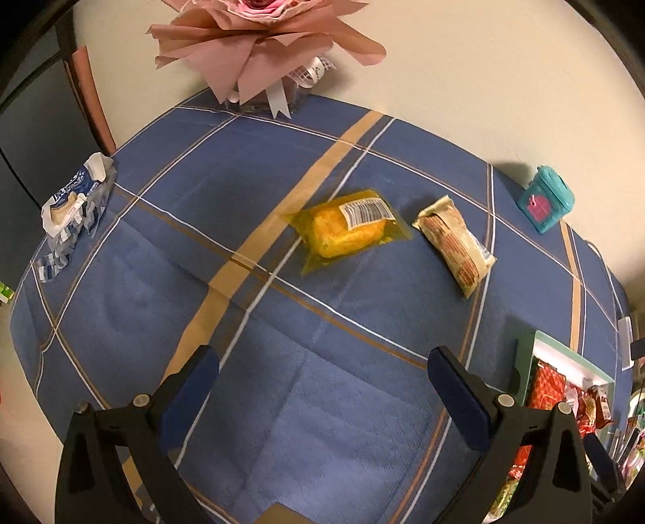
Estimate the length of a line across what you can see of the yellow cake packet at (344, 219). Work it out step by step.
True size ≈ 5.4 cm
Edge pixels: (337, 198), (356, 253)
Apparent size = √((356 - 337)² + (253 - 198)²) = 58 px
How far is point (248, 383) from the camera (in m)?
0.178
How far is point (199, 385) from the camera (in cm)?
8.2
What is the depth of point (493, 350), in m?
0.201
